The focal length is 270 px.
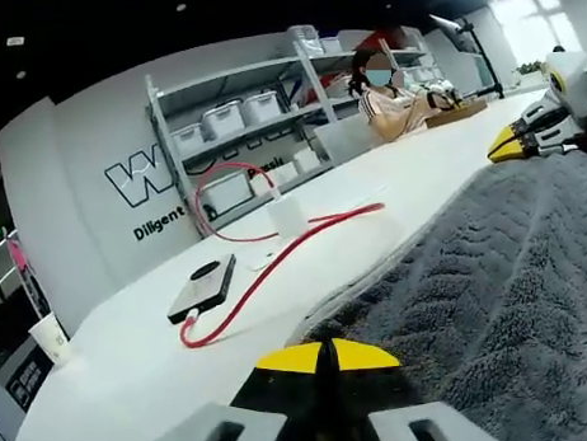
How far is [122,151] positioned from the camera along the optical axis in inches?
82.80

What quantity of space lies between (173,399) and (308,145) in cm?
300.1

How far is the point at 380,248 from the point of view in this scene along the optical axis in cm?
22.9

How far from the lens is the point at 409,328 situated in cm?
11.2

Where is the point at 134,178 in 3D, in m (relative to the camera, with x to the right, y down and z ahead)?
(-1.500, -0.387, 2.168)

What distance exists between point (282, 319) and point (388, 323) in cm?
9.2

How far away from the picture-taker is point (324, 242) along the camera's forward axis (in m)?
0.315

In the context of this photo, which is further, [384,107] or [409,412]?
[384,107]

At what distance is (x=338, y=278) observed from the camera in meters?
0.214

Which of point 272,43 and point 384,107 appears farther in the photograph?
point 272,43

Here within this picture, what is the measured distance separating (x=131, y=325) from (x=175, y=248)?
219.5 centimetres

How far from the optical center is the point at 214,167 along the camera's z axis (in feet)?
8.294

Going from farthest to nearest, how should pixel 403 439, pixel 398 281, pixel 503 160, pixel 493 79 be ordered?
1. pixel 493 79
2. pixel 503 160
3. pixel 398 281
4. pixel 403 439

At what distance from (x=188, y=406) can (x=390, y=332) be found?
5.29 inches

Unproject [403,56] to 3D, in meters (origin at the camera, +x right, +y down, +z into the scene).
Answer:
(1.632, -2.568, 3.341)

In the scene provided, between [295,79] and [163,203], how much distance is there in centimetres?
209.4

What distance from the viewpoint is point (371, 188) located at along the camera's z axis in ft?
1.517

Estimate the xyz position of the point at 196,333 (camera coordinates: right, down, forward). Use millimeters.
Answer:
(-96, 108, 231)

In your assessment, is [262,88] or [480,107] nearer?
[480,107]

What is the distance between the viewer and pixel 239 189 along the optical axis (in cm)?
229.4

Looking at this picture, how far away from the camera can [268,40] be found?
2.883 metres

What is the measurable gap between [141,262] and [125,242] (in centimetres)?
24.4

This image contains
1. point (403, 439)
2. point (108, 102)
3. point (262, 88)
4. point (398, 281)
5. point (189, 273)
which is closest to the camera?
point (403, 439)
